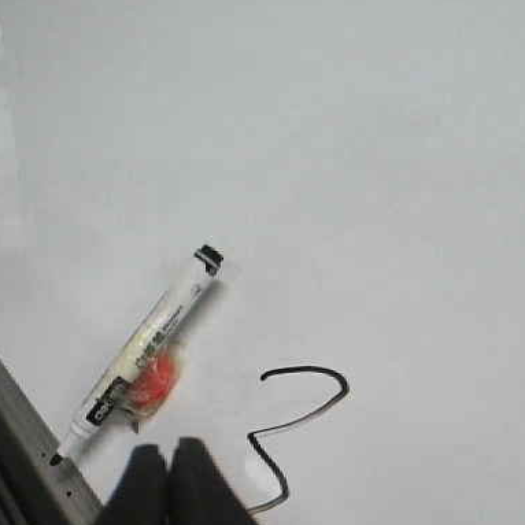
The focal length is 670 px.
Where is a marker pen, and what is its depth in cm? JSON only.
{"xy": [200, 272], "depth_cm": 33.6}
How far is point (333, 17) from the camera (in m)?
0.386
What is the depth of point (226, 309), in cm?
34.8
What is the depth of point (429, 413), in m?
0.267
